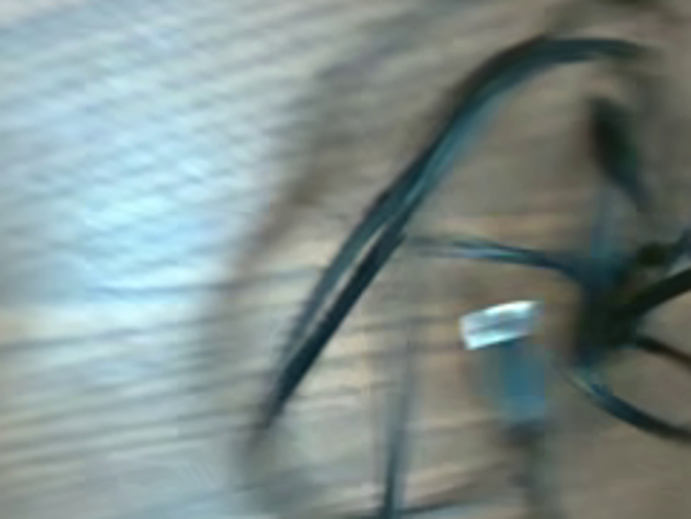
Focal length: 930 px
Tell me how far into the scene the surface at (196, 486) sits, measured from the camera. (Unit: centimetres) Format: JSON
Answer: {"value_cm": 29.4}
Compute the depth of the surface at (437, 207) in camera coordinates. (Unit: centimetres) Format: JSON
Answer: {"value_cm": 32.5}
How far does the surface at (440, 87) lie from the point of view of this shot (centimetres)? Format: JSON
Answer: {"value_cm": 32.7}
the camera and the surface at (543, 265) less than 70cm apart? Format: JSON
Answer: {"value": true}
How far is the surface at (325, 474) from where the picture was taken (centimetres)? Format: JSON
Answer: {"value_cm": 30.9}
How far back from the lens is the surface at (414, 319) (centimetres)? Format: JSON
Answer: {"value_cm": 32.2}
